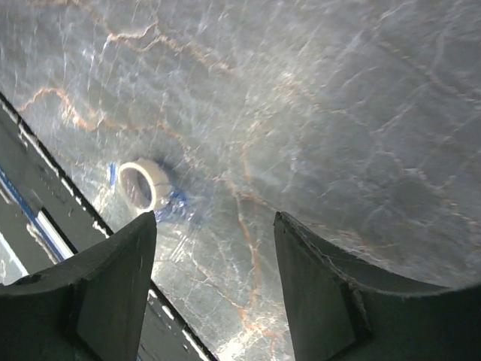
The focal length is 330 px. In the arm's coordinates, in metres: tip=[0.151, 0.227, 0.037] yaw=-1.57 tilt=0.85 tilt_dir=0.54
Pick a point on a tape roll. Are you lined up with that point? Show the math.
Tape roll: at (143, 182)
Going straight down, the gripper lands at: (243, 203)
Gap right in the image ≈ -0.071 m
Gap up in the image ≈ 0.005 m
Image right, in the arm's axes = (cos(yaw), sin(yaw)) = (cos(-1.57), sin(-1.57)) = (0.001, -1.000)
Image up, in the arm's axes = (-sin(yaw), cos(yaw)) = (1.000, 0.001)
Move = gap right × image right + gap up × image up = -0.071 × (0.001, -1.000) + 0.005 × (1.000, 0.001) = (0.005, 0.071) m
Goal = tip + move = (0.151, 0.227) + (0.005, 0.071) = (0.156, 0.298) m
Length of the move = √(0.005² + 0.071²) = 0.071 m
Lined up (within 0.02 m)? 0.071 ≥ 0.02, so no
